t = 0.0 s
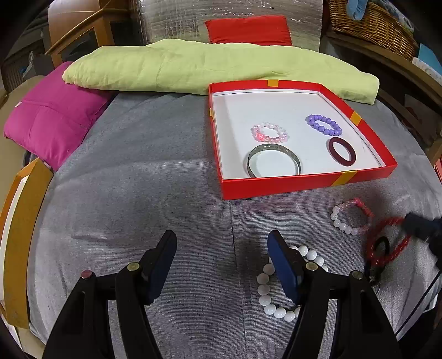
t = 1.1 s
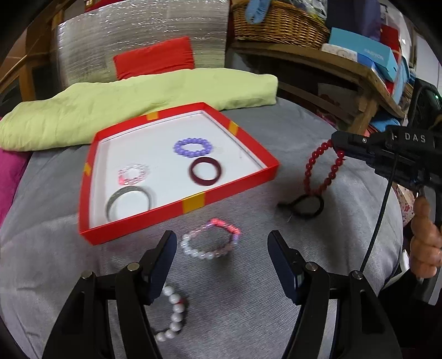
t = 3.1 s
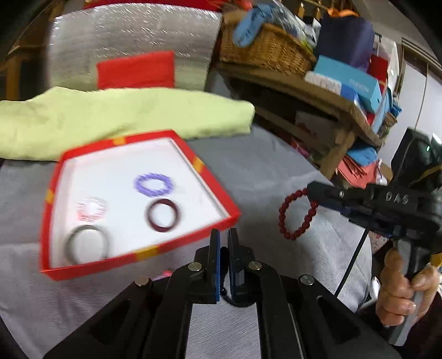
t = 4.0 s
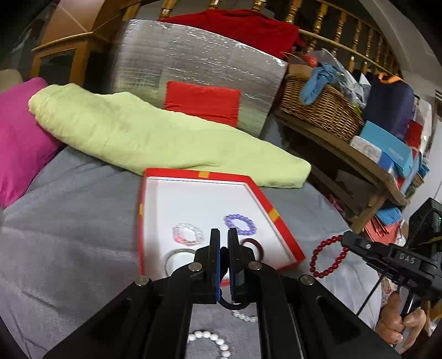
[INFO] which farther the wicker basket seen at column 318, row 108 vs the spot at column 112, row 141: wicker basket seen at column 318, row 108
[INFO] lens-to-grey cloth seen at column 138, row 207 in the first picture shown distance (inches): 6.7
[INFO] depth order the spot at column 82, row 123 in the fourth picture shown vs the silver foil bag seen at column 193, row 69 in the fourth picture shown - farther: silver foil bag seen at column 193, row 69 in the fourth picture shown
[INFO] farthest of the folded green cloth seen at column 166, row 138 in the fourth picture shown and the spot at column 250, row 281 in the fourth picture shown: folded green cloth seen at column 166, row 138 in the fourth picture shown
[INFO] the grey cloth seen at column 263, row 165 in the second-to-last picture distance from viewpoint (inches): 15.6
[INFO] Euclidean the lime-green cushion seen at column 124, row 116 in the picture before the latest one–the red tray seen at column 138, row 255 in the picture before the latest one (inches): 12.5
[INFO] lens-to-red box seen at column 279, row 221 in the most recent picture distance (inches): 13.2
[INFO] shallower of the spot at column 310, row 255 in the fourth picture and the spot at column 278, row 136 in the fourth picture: spot at column 310, row 255 in the fourth picture
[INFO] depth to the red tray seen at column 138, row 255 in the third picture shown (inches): 6.0
